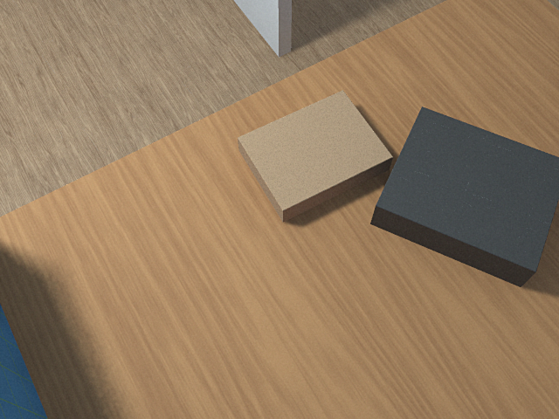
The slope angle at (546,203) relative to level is 0 degrees.
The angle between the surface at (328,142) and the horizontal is 0 degrees.
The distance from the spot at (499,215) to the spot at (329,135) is 11 inches.
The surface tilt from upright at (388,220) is 0 degrees.
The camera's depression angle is 63 degrees.
